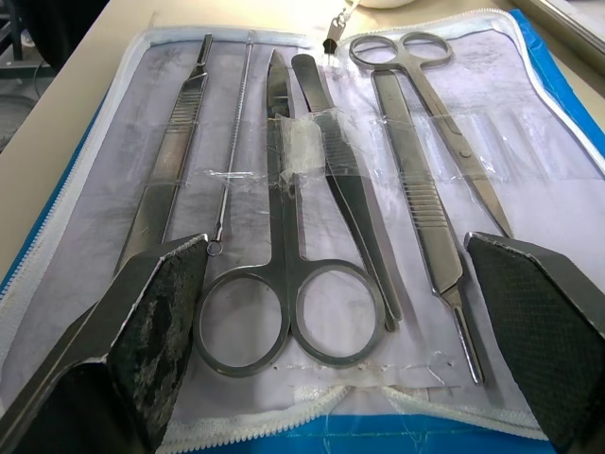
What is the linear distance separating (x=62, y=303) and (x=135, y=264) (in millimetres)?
36

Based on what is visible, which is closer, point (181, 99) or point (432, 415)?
point (432, 415)

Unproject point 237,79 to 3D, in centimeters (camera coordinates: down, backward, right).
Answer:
(-6.0, -15.8, -2.7)

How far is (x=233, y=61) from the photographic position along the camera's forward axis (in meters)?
0.167

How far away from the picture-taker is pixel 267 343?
9.0 centimetres

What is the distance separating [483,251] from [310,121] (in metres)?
0.074

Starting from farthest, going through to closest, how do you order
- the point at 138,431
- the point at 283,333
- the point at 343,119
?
1. the point at 343,119
2. the point at 283,333
3. the point at 138,431

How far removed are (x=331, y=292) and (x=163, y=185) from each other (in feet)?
0.209

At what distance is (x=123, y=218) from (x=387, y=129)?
0.306 ft

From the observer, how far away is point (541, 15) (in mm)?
194

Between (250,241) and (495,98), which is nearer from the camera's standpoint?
(250,241)

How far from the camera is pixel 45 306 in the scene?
0.091 meters

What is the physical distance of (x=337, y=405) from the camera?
0.081m

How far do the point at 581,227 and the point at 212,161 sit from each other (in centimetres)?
11.6

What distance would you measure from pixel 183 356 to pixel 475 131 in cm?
12.0

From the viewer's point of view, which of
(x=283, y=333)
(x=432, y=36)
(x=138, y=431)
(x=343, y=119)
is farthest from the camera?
(x=432, y=36)

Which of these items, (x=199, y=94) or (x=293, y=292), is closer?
(x=293, y=292)

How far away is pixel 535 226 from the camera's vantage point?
0.107 m

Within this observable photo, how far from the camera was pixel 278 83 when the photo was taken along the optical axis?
0.152 metres

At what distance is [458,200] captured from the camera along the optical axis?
11.3 cm

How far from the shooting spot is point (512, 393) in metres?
0.079

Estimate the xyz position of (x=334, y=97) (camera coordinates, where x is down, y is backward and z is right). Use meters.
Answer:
(-0.049, -0.147, 0.013)

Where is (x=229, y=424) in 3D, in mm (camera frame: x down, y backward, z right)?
(43, -78, -15)
